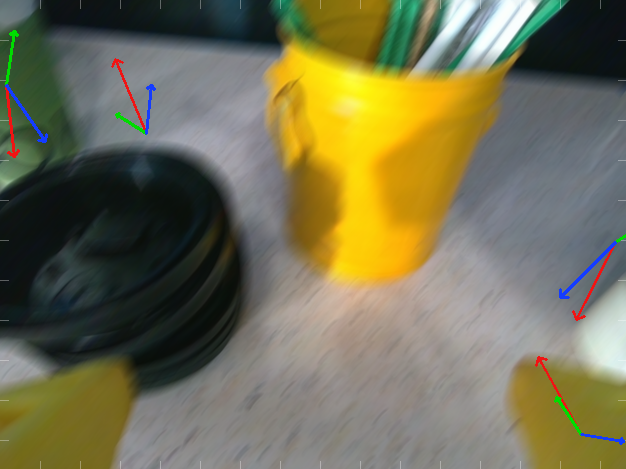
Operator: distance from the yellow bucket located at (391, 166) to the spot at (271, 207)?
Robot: Straight line: 10.9 cm.
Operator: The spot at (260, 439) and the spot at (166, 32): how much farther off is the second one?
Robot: The spot at (166, 32) is farther by 26.8 cm.
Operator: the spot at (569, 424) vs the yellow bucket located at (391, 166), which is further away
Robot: The yellow bucket located at (391, 166) sits farther back.
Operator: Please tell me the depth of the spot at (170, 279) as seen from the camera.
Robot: Estimated at 11.3 cm.
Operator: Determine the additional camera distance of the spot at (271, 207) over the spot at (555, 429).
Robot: 16.4 cm.
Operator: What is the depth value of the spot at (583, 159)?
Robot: The spot at (583, 159) sits about 29.8 cm away.
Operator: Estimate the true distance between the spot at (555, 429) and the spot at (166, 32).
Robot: Somewhere around 48.5 cm.
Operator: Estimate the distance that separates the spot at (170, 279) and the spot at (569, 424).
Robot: Approximately 10.3 cm.
